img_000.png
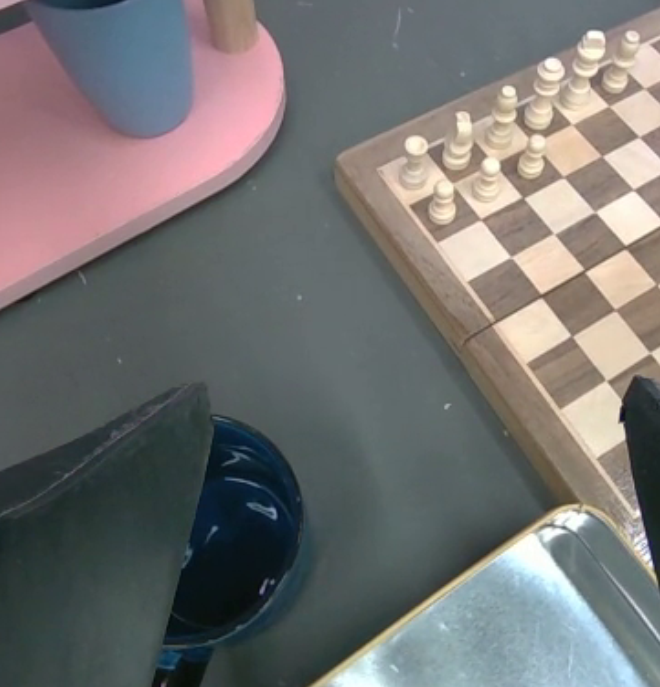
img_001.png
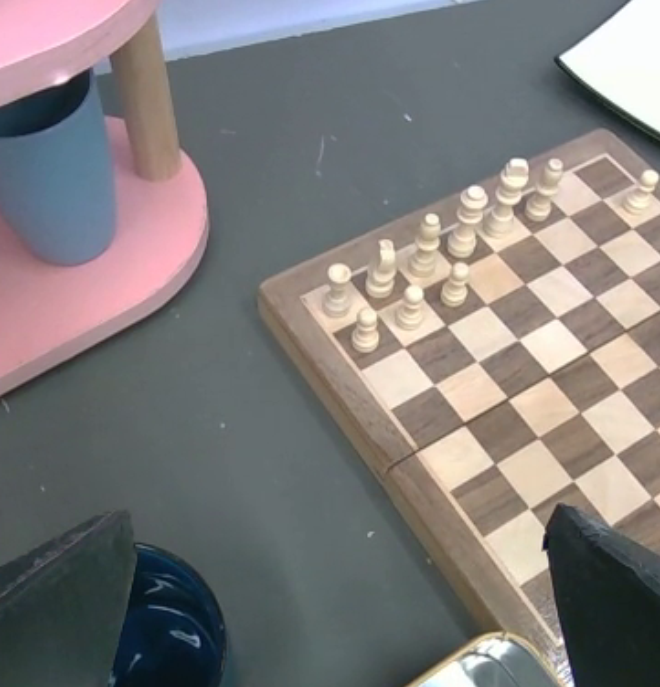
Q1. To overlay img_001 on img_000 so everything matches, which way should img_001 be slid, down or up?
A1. Up.

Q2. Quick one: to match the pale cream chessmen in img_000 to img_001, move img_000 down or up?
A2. Down.

